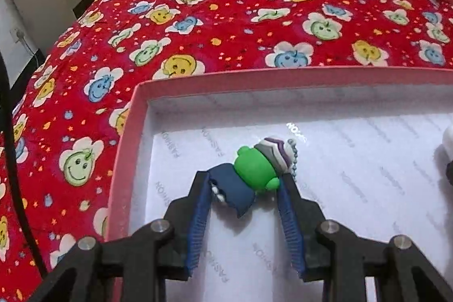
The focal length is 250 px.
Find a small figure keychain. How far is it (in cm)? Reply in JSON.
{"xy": [257, 169], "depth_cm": 11.5}
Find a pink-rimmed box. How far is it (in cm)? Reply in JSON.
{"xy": [367, 130], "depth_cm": 14.4}
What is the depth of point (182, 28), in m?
0.23
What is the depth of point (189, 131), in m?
0.15
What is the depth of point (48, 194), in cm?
12.9
